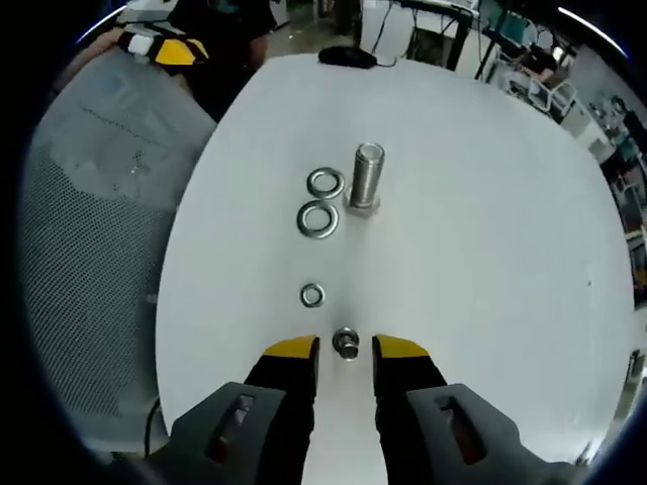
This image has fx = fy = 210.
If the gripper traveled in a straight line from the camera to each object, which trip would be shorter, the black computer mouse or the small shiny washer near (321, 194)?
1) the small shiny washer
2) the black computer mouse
1)
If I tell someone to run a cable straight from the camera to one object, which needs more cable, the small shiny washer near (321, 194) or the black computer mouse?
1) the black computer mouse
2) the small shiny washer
1)
